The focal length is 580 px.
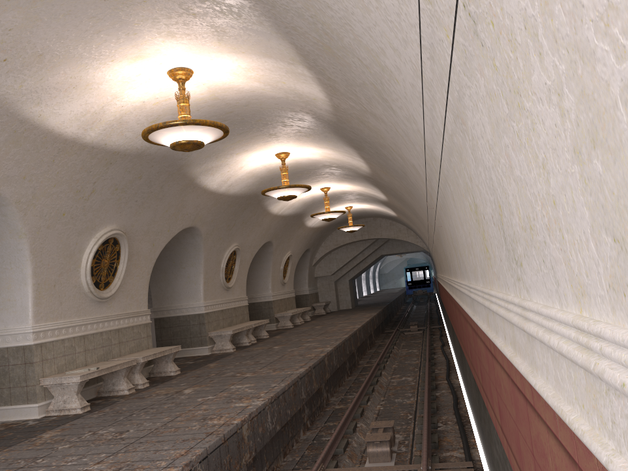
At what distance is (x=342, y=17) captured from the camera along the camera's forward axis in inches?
142

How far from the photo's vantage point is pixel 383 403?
11460mm

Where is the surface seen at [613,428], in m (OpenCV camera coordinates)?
(0.51, 0.33, 0.99)

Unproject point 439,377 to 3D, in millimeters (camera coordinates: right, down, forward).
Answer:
(2811, 3184, 12946)

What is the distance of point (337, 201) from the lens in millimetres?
19311

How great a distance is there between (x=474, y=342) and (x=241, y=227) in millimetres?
10812

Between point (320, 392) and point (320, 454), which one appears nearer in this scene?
point (320, 454)

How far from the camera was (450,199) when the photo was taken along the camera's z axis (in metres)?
4.10

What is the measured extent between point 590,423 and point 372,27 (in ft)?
8.16

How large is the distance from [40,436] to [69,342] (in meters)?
2.20

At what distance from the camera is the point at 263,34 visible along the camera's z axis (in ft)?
17.6

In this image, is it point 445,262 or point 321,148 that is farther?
point 321,148

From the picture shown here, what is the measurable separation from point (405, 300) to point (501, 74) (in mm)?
48247

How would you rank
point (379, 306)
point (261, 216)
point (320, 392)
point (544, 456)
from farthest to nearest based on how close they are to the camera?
point (379, 306) → point (261, 216) → point (320, 392) → point (544, 456)

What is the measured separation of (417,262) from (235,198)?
52.2m

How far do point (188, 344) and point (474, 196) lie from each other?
1198cm

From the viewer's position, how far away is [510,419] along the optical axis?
2.74 meters

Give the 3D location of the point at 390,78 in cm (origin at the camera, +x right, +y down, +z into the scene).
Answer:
(49, -101, 372)

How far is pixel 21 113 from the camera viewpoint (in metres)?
6.25

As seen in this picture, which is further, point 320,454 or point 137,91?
point 320,454

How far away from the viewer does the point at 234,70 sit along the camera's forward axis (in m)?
6.84

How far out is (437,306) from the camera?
38280 mm

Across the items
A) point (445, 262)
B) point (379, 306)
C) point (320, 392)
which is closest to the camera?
point (445, 262)
